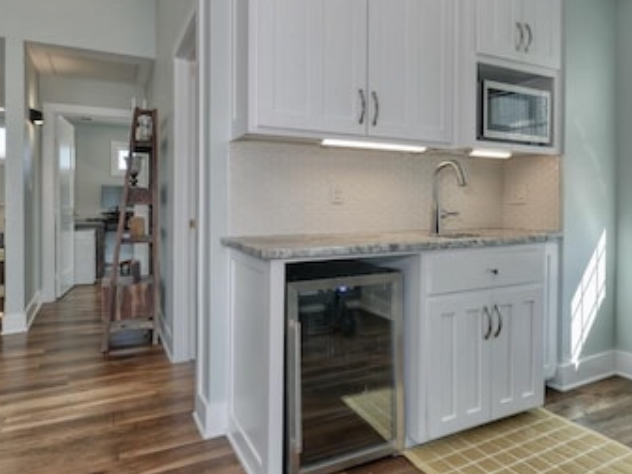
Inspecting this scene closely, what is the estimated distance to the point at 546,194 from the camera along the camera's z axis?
2709mm

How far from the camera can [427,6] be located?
6.99 feet

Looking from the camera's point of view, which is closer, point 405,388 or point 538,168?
point 405,388

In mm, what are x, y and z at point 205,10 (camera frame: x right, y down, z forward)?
(-521, -1097, 2099)

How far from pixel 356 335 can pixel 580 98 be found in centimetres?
208

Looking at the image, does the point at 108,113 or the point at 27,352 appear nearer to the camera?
the point at 27,352

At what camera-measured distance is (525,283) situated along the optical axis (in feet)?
7.36

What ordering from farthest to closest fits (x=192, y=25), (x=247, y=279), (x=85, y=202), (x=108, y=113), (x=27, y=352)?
(x=85, y=202)
(x=108, y=113)
(x=27, y=352)
(x=192, y=25)
(x=247, y=279)

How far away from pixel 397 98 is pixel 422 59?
26 cm

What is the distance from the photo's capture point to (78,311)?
4.72 metres

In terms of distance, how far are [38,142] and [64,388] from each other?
3118mm

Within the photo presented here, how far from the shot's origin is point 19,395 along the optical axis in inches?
107

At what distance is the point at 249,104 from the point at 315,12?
0.52 meters

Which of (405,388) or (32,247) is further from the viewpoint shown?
(32,247)

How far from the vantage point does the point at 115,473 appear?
1954 mm

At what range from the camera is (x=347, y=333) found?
6.57 feet

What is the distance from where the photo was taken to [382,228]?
8.36ft

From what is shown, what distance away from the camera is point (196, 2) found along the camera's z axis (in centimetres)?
223

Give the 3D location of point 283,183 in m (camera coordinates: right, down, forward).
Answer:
(-0.16, -0.28, 2.27)

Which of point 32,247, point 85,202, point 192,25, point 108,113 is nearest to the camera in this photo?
point 192,25

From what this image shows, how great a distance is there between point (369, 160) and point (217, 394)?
4.73ft

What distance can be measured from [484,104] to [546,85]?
1.99 feet

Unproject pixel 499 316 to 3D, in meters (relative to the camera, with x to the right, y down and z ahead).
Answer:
(0.90, 0.38, 2.17)
